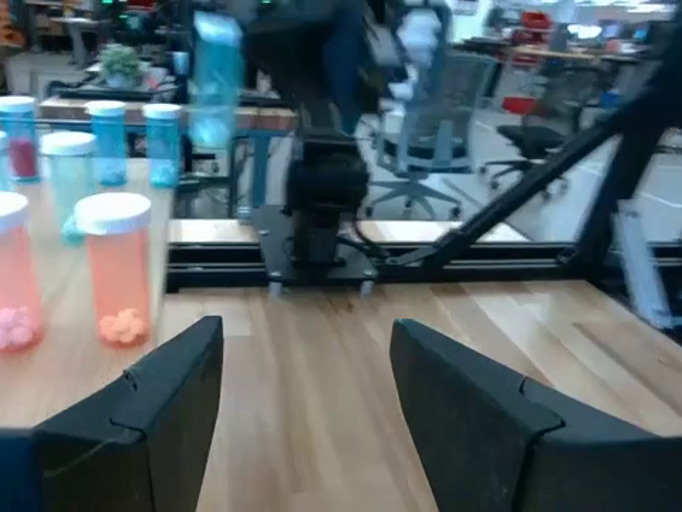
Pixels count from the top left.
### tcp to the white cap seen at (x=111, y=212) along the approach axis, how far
The white cap seen at (x=111, y=212): 0.067 m.

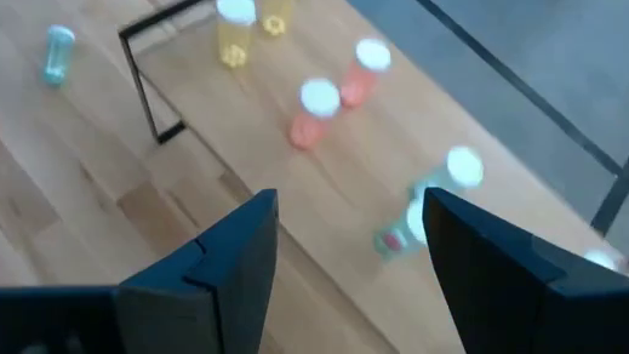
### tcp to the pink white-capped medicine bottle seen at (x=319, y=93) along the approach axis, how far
The pink white-capped medicine bottle seen at (x=319, y=93): 0.156 m.

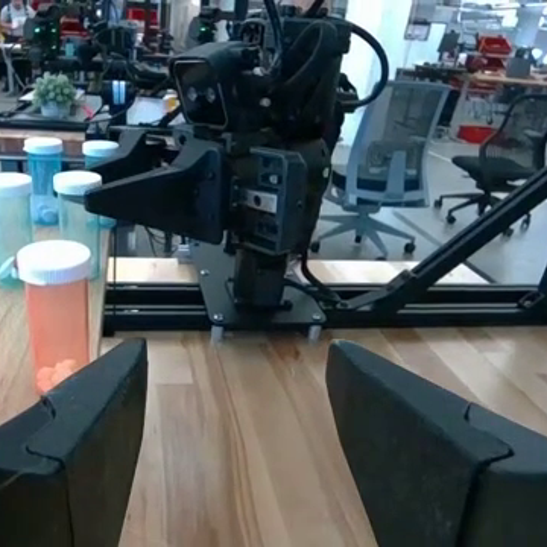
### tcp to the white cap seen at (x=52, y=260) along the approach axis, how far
The white cap seen at (x=52, y=260): 0.070 m.

